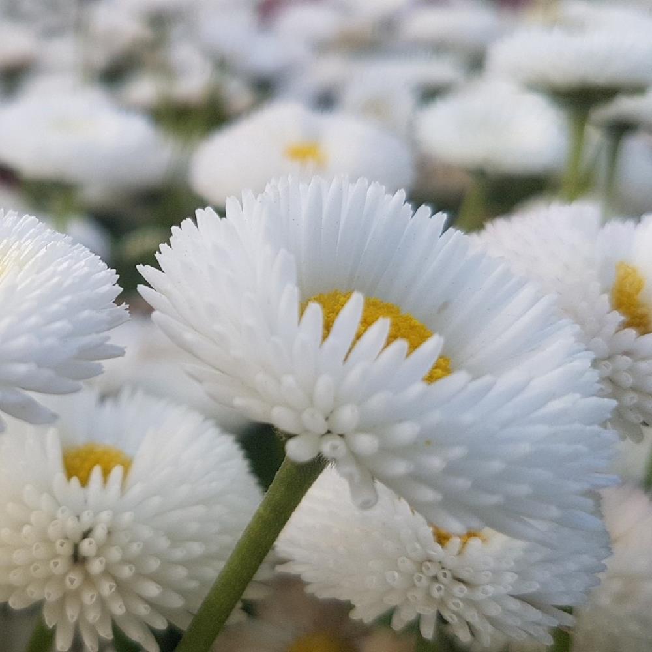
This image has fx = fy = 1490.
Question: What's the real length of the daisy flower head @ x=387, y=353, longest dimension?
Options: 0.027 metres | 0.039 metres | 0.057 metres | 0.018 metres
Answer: 0.039 metres

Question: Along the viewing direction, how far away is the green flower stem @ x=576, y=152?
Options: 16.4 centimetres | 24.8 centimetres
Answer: 24.8 centimetres

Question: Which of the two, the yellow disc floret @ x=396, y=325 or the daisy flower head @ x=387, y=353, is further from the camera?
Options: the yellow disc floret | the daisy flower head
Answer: the yellow disc floret

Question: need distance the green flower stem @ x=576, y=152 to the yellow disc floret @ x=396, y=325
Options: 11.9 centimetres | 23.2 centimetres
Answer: 11.9 centimetres

